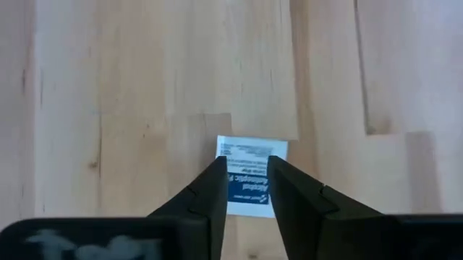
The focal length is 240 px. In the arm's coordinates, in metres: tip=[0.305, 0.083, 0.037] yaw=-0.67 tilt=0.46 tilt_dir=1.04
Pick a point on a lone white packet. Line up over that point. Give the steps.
Lone white packet: at (252, 175)
Spot straight below the gripper: (251, 164)
Gap right in the image: about 0.000 m
Gap up in the image: about -0.006 m
Image right, in the arm's axes = (cos(yaw), sin(yaw)) = (cos(-0.67), sin(-0.67)) = (0.784, -0.621)
Image up, in the arm's axes = (-sin(yaw), cos(yaw)) = (0.621, 0.784)
Move = gap right * image right + gap up * image up = 0.000 * (0.784, -0.621) + (-0.006) * (0.621, 0.784) = (-0.004, -0.005) m
Goal = tip + move = (0.305, 0.083) + (-0.004, -0.005) = (0.301, 0.078) m
Length of the move = sqrt((-0.004)^2 + (-0.005)^2) = 0.006 m
Already lined up (within 0.02 m)? 0.006 < 0.02, so yes
